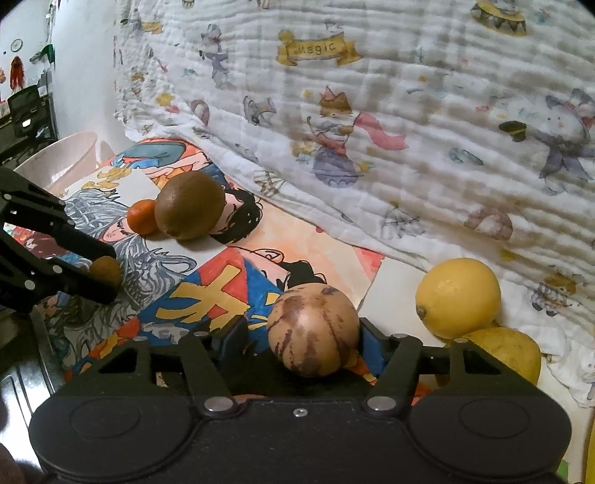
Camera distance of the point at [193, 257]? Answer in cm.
Its depth is about 20.7 centimetres.

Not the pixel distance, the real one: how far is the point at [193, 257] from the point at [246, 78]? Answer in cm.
About 16.9 centimetres apart.

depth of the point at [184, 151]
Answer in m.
The point at [184, 151] sits about 0.308 metres away.

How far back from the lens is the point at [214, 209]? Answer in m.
Around 0.216 metres.

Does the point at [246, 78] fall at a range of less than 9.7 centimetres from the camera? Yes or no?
no

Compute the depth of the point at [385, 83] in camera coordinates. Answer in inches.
Close to 6.1 inches.

